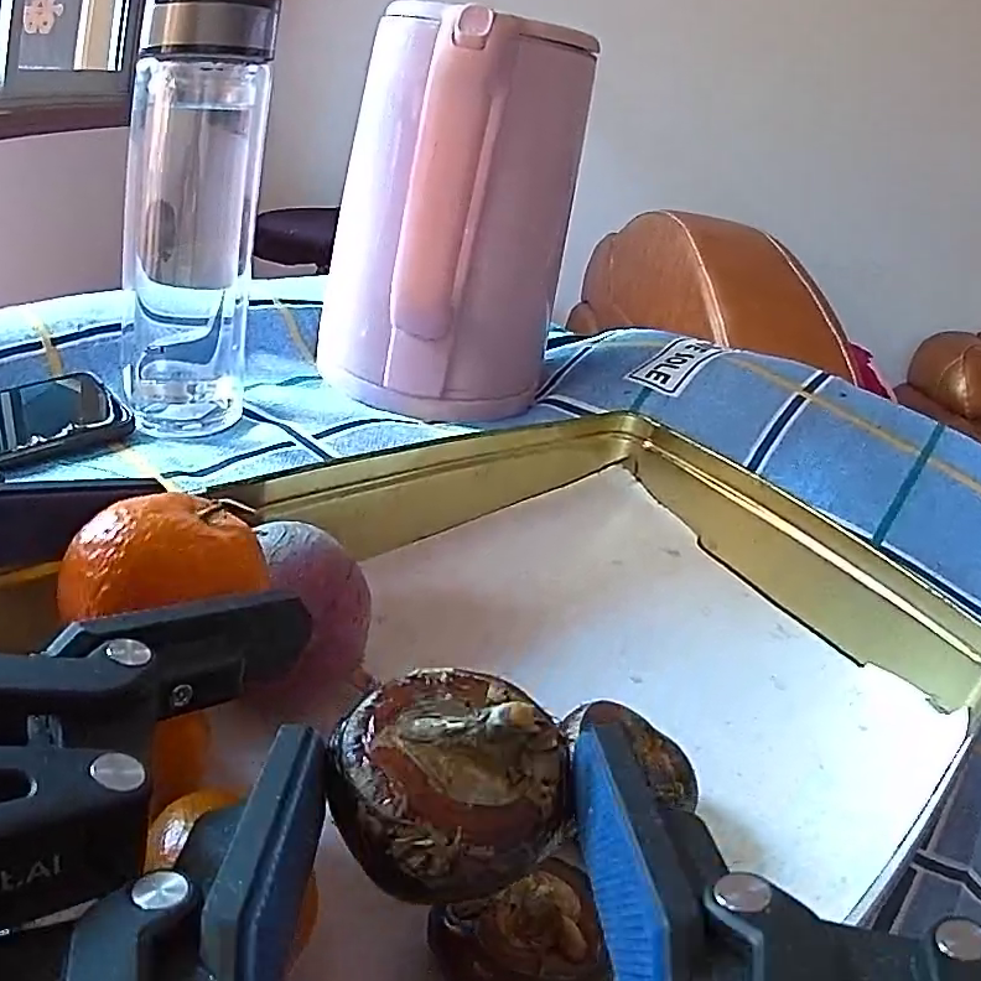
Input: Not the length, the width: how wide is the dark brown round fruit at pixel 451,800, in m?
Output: 0.037 meters.
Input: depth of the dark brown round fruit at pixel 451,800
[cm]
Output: 10.9 centimeters.
